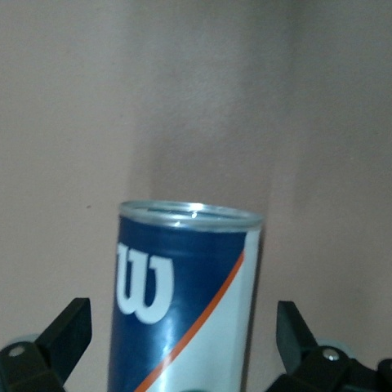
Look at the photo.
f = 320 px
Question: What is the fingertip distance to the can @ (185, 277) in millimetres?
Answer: 40 millimeters.

